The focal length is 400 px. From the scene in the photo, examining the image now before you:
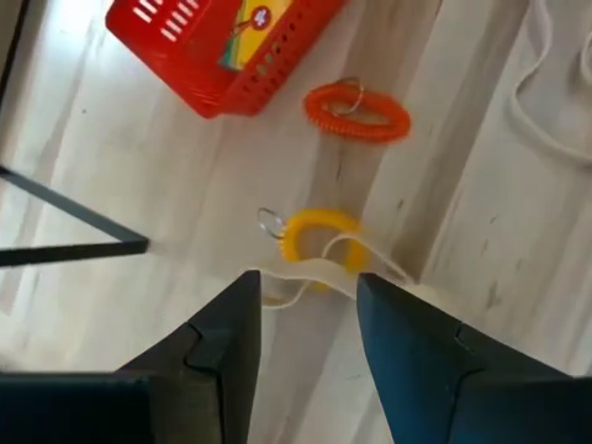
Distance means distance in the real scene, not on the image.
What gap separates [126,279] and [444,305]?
0.231m

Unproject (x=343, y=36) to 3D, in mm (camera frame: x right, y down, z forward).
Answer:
(30, -118, 256)

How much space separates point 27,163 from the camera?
0.353m

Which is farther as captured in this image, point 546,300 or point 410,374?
point 546,300

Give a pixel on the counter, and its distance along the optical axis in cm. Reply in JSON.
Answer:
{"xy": [120, 147], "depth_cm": 31.5}

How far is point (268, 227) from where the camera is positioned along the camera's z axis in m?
0.268

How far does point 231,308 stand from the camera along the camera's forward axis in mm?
80

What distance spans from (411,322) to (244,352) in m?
0.032

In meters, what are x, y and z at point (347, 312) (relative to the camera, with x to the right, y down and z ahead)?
(0.031, 0.056, 0.247)

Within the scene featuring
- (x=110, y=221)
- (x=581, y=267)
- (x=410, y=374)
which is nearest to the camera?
(x=410, y=374)

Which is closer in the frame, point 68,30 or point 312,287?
point 312,287

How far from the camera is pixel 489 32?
22.7 centimetres

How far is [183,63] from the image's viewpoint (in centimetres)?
28.2

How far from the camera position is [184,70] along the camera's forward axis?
0.269m

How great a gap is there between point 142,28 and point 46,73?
0.151m

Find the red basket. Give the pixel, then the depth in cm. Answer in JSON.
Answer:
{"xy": [206, 36], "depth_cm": 28.7}

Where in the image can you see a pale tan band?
(320, 270)

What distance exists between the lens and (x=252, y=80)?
0.756 feet

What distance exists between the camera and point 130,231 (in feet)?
1.009

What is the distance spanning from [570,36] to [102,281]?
347 mm
